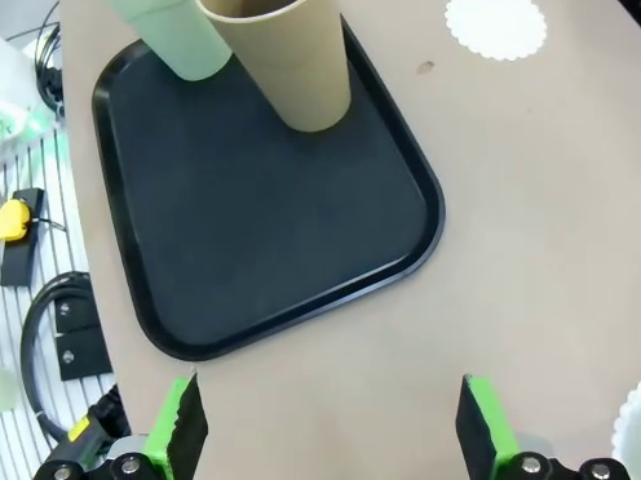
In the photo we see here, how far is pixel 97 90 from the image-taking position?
1.438 ft

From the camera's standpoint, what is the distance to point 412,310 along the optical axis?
34.0 cm

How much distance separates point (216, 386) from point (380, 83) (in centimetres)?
28.2

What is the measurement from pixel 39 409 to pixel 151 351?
324mm

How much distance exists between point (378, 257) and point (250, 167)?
13.4cm

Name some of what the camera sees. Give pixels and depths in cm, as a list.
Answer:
- bare coaster [495, 21]: 38.9 cm

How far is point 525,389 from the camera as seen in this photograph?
30.9 cm

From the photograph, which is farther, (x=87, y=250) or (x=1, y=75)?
(x=1, y=75)

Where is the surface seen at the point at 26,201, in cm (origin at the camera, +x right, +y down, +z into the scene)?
(-43.7, -6.1, 60.2)

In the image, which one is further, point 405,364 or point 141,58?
point 141,58

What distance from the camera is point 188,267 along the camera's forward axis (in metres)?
0.380

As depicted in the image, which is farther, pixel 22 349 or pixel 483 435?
pixel 22 349

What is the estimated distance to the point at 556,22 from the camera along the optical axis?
377 millimetres

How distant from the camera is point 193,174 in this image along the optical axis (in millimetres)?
402

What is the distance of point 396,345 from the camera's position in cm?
33.5

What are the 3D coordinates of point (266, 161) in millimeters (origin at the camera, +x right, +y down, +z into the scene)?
(-45, -66, 391)

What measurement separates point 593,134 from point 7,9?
2785mm

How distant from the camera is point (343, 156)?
37.8cm
